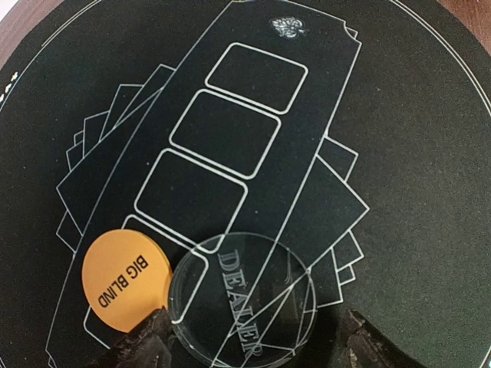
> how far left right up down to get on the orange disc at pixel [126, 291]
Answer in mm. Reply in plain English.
The planar move that aligns the end effector with the orange disc at pixel [126, 291] is 58 millimetres left and 3 millimetres up.
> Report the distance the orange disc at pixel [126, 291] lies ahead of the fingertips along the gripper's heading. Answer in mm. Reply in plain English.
The axial distance from the jaws to the orange disc at pixel [126, 291] is 10 millimetres.
